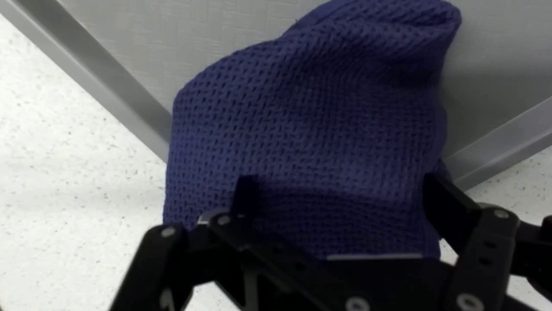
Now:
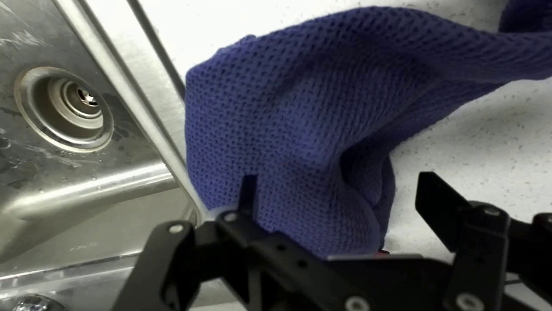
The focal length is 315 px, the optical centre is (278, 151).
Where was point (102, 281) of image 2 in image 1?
out of view
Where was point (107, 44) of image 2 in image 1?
out of view
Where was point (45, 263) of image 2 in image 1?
out of view
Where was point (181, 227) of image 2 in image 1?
on the gripper
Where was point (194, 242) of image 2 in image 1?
on the gripper
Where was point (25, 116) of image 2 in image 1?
out of view
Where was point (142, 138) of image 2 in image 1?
out of view
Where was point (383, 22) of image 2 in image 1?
moved
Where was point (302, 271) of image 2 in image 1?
on the gripper
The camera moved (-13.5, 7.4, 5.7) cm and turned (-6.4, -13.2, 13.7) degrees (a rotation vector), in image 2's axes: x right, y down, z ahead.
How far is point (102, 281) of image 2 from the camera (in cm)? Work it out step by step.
Match in image 1: out of view, so can't triangulate
Depth ~ 35.0 cm
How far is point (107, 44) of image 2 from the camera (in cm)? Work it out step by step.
Match in image 1: out of view, so can't triangulate
Depth ~ 19.9 cm
